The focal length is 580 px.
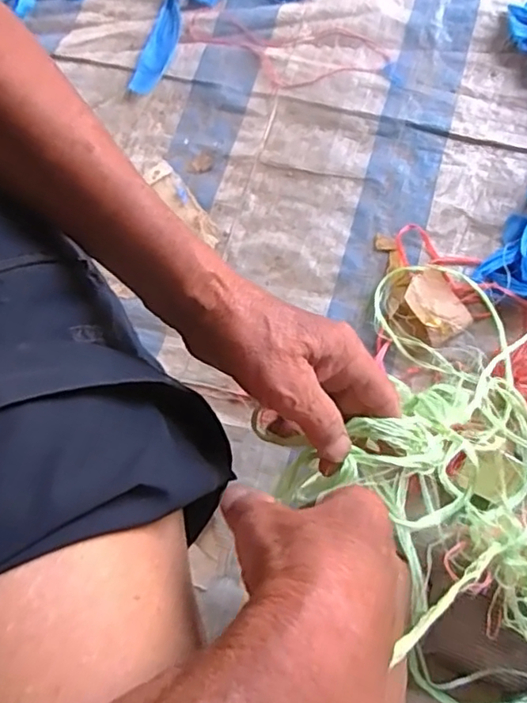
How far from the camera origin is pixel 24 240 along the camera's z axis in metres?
0.34

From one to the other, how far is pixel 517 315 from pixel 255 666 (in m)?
0.62

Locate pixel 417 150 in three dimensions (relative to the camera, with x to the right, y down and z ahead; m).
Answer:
(0.221, -0.288, 0.776)

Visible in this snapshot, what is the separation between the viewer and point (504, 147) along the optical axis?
765 mm

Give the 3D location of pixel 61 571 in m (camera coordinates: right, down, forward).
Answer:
(-0.077, 0.085, 0.256)

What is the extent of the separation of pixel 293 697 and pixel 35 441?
0.497ft

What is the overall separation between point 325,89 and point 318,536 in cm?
71.6

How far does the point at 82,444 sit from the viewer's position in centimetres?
28.9

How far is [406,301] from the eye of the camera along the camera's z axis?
2.319 ft

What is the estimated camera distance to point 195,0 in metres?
0.86

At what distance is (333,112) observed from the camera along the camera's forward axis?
79.3cm

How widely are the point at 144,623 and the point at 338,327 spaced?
0.18 m

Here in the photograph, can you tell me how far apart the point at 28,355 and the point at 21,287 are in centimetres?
4.2

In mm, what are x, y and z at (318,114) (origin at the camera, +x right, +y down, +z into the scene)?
(83, -344, 798)

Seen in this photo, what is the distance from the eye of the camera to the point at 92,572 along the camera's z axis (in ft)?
0.85

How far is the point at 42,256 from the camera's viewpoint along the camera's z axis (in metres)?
0.34

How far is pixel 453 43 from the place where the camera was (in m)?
0.81
